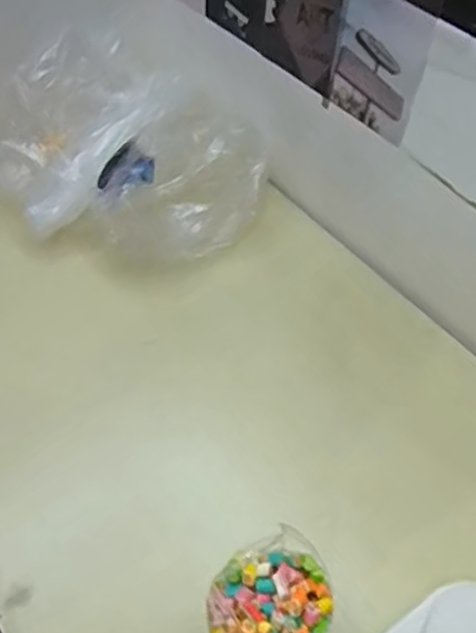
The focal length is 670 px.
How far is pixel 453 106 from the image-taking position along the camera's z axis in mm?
680

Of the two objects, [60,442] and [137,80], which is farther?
[137,80]

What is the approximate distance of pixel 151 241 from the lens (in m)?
0.859

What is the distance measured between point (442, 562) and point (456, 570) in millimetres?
15

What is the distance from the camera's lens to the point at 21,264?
89.5 centimetres

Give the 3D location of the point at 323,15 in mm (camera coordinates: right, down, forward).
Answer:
(98, -347, 762)

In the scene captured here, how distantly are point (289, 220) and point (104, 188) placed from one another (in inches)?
9.94

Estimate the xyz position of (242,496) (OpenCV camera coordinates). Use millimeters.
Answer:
(4, 194, 729)

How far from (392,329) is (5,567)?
0.523 meters

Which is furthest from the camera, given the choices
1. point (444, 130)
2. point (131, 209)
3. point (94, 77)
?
point (94, 77)

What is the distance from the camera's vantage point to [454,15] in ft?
2.029

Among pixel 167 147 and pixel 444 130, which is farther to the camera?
pixel 167 147

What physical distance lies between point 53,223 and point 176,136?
0.203 meters

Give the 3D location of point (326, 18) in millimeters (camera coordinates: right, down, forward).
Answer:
(101, -341, 756)

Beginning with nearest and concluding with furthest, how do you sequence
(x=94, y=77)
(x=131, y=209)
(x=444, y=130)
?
1. (x=444, y=130)
2. (x=131, y=209)
3. (x=94, y=77)

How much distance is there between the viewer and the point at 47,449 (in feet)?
2.477

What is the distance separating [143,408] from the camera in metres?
0.791

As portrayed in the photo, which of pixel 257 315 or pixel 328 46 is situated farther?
pixel 257 315

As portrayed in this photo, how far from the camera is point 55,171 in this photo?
89.9 centimetres

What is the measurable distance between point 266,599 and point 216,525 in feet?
0.648

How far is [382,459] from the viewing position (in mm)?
759

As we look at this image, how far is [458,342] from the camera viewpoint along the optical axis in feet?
2.809

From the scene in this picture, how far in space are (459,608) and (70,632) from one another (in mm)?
364
